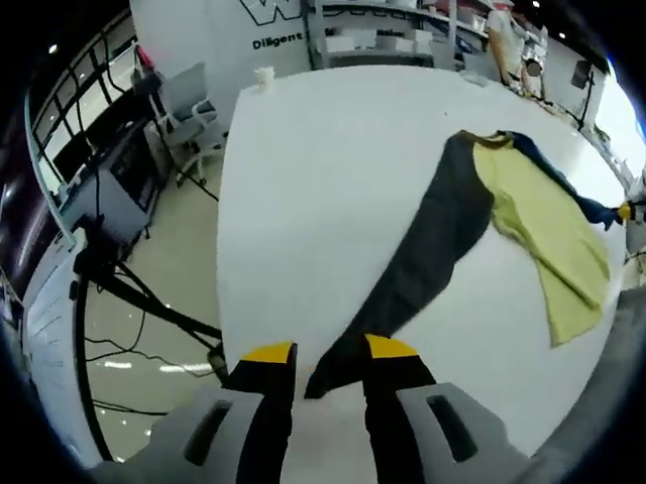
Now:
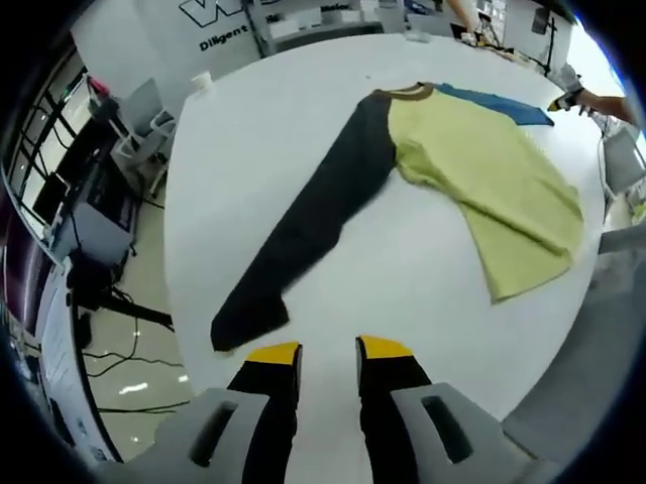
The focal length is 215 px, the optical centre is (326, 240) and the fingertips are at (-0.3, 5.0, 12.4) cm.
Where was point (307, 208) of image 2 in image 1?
[419, 242]
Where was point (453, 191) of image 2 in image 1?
[533, 247]
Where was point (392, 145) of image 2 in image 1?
[488, 194]
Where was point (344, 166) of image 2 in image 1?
[447, 205]
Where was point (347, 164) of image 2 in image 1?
[450, 203]
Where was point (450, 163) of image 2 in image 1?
[530, 221]
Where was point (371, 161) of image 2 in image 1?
[469, 205]
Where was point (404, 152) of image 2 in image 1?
[499, 203]
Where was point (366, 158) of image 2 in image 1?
[464, 201]
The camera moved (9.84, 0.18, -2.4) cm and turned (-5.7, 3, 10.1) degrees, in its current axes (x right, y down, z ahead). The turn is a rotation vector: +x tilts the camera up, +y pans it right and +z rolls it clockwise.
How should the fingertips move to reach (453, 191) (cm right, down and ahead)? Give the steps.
In image 1: (533, 247)
Lens distortion: too large to triangulate
Depth ~ 21.0 cm
Right of the camera ~ 14.5 cm
Down from the camera ~ -5.7 cm
Offset = (right, down, depth) - fingertips = (14.5, -5.7, 21.0) - (-0.3, 5.0, 12.4) = (14.8, -10.7, 8.6) cm
Between the fingers? no
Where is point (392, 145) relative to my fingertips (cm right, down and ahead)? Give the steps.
In image 1: (488, 194)
Lens distortion: too large to triangulate
Depth ~ 23.3 cm
Right of the camera ~ 7.9 cm
Down from the camera ~ -11.5 cm
Offset = (right, down, depth) - fingertips = (7.9, -11.5, 23.3) - (-0.3, 5.0, 12.4) = (8.2, -16.5, 10.9) cm
Between the fingers? no
